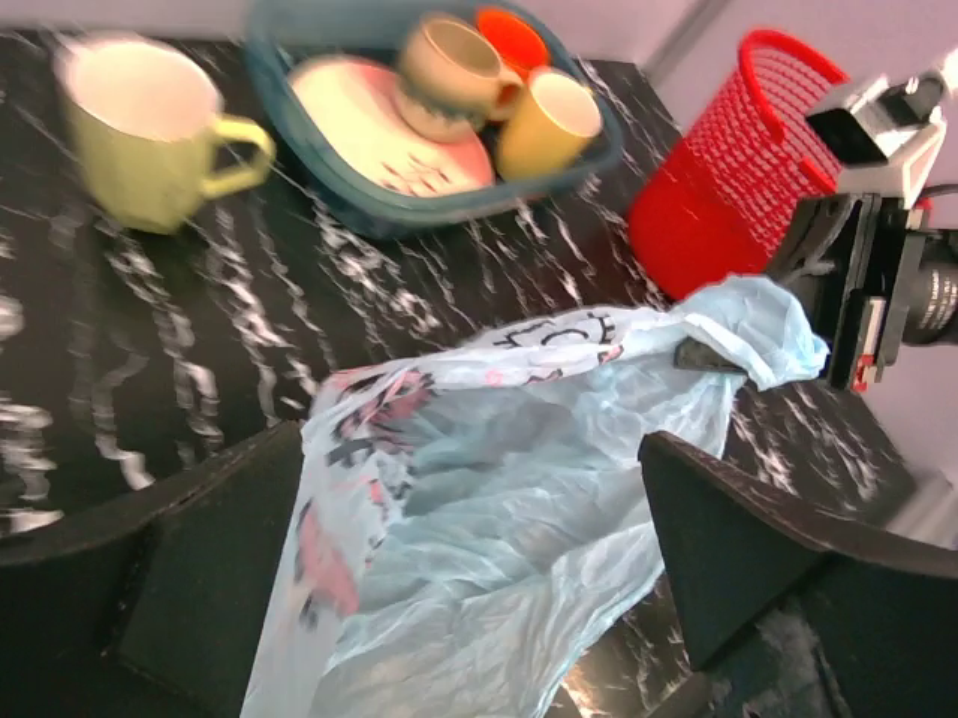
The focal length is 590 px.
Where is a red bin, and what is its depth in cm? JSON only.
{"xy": [710, 217], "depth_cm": 59.3}
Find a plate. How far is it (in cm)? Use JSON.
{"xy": [345, 90], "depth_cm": 57.0}
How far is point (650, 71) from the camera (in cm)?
93.8
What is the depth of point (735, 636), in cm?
9.5
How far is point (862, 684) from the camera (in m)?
0.068
